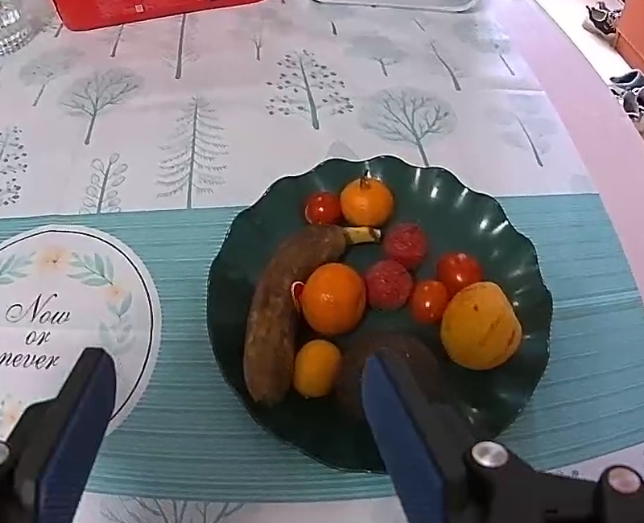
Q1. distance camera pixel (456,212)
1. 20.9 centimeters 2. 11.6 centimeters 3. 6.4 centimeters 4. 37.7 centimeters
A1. 4

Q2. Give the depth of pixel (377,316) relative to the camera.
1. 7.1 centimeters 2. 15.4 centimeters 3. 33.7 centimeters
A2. 3

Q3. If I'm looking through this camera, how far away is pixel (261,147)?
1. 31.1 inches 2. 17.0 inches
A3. 2

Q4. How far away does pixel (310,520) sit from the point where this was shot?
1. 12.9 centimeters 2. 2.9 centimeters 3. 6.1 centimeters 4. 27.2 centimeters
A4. 4

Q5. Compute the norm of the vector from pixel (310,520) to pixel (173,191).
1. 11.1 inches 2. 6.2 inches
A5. 1

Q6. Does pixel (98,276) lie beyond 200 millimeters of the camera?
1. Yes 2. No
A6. 1

